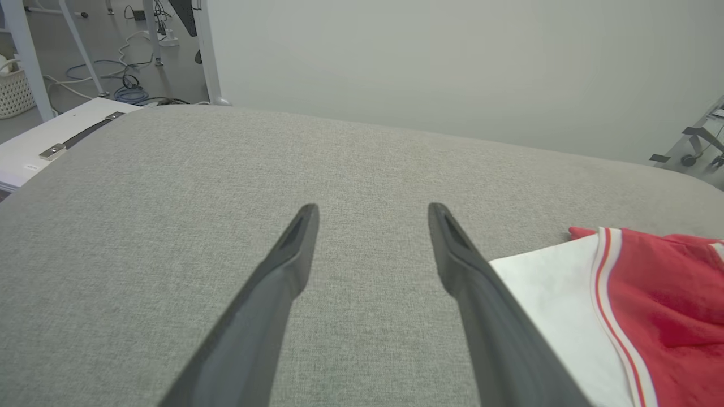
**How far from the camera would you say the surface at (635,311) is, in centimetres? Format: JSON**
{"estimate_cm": 21}

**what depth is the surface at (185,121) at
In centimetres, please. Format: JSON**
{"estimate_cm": 34}

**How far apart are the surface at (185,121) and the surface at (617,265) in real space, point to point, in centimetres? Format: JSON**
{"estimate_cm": 48}

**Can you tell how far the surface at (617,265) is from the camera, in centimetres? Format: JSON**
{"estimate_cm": 22}

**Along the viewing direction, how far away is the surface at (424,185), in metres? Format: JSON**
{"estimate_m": 0.30}

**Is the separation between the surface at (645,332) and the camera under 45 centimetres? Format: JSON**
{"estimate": true}

